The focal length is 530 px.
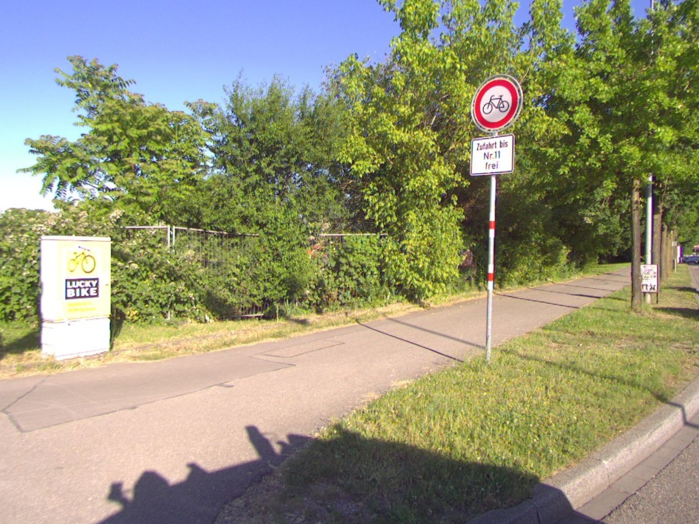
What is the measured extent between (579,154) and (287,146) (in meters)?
7.82

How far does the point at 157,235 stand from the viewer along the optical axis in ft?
33.6

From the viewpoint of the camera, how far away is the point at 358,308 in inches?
473

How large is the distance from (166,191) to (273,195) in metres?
2.58

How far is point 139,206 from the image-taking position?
41.4ft

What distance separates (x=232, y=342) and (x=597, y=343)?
18.7ft

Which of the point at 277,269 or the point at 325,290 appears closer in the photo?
the point at 277,269

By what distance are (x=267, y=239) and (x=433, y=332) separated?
4.45 meters

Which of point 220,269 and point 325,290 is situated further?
point 325,290

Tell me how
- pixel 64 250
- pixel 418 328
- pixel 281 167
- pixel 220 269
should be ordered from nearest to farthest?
pixel 64 250, pixel 418 328, pixel 220 269, pixel 281 167

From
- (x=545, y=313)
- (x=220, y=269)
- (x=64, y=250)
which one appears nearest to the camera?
(x=64, y=250)

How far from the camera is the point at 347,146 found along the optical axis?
39.6 feet

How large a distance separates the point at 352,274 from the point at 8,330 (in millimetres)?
8220

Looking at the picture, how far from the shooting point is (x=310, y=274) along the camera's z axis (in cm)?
1246

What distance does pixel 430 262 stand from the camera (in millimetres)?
15753

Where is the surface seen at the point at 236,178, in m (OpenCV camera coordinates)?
(-2.98, -2.10, 13.83)

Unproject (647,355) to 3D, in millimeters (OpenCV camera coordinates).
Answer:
(3979, 1202, 7501)

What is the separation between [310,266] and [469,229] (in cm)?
781

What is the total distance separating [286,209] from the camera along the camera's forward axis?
39.8 feet

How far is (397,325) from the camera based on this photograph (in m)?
10.5

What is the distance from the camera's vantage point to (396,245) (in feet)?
44.3

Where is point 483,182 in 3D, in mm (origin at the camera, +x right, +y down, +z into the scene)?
(4156, -2402, 17060)

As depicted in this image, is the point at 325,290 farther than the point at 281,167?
Yes
